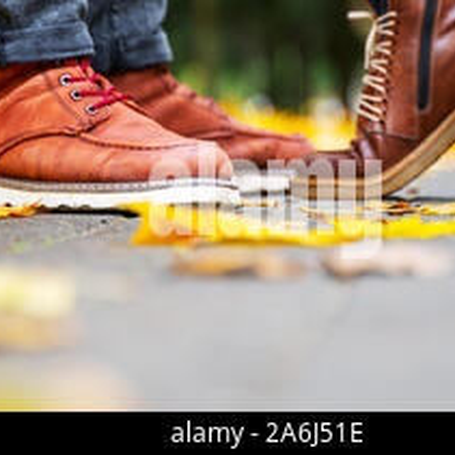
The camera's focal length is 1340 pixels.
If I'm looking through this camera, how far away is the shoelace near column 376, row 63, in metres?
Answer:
Somewhere near 1.48 meters.
